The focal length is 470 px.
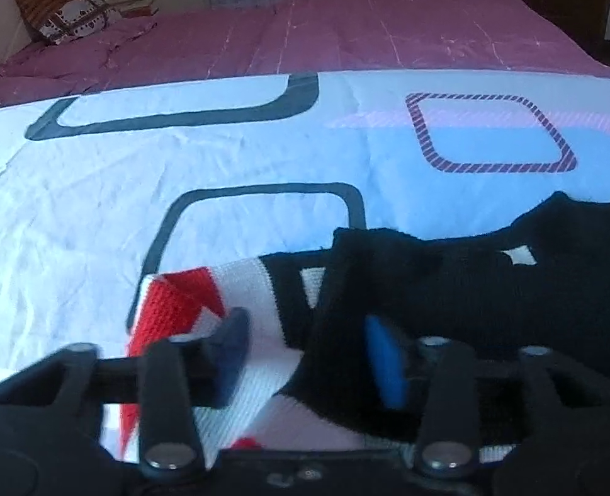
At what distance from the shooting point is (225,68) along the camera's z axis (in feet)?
3.697

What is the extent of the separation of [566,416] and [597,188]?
23.0 centimetres

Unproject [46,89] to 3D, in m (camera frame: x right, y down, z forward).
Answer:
(-0.713, -0.420, 1.094)

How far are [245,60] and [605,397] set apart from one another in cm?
121.8

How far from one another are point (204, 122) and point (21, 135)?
168 millimetres

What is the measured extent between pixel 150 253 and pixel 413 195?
0.460ft

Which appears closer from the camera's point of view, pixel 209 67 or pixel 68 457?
pixel 68 457

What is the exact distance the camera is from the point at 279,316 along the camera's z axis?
0.175m

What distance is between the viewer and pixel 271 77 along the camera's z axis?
1.245 ft

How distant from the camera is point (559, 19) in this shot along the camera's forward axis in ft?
8.491

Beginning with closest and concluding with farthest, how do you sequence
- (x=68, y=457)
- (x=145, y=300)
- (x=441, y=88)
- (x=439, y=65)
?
1. (x=68, y=457)
2. (x=145, y=300)
3. (x=441, y=88)
4. (x=439, y=65)

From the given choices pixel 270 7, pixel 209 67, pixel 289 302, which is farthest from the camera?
pixel 270 7

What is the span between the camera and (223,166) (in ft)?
0.910

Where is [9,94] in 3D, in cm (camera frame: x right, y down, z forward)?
(-80.8, -39.8, 103.8)

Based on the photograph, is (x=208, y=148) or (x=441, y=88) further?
(x=441, y=88)

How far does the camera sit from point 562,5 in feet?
8.270

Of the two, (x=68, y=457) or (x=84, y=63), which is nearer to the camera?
(x=68, y=457)

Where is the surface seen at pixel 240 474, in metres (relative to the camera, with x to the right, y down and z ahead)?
(-0.009, 0.032, 0.059)

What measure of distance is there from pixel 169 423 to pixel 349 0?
1681 millimetres

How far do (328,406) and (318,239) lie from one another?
0.104 metres

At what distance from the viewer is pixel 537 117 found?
309 millimetres

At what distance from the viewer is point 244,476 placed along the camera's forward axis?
5.9 cm

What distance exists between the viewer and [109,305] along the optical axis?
0.198 meters
